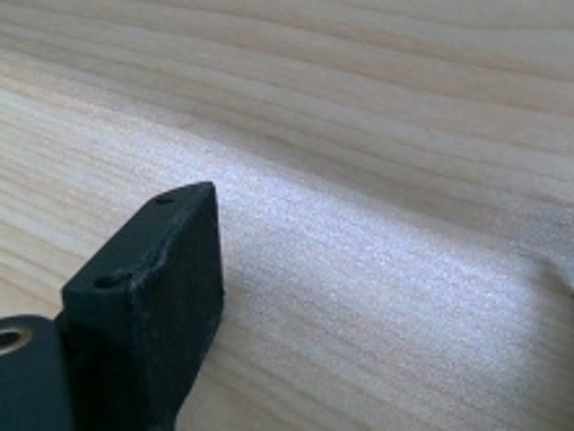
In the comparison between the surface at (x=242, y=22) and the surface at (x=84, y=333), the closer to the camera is the surface at (x=84, y=333).
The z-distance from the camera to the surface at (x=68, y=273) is 113 mm.
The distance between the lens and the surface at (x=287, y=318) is 105 mm.
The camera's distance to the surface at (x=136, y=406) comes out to 68 mm.
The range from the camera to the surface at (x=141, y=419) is 69 mm.
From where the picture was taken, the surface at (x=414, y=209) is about 112 mm away.
